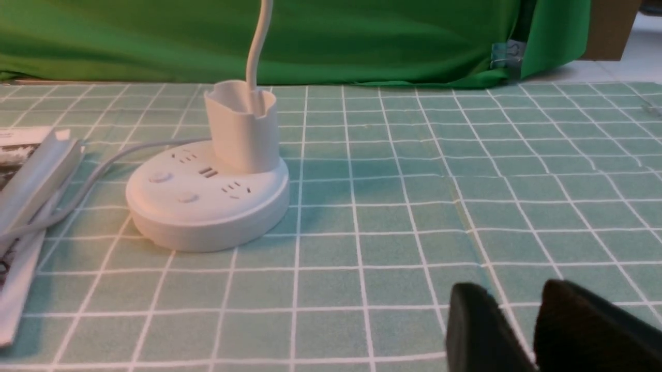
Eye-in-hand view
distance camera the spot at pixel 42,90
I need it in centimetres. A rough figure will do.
61 centimetres
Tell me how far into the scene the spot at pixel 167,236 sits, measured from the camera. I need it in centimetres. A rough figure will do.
36 centimetres
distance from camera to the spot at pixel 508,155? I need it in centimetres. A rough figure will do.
48 centimetres
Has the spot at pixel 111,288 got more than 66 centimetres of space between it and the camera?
no
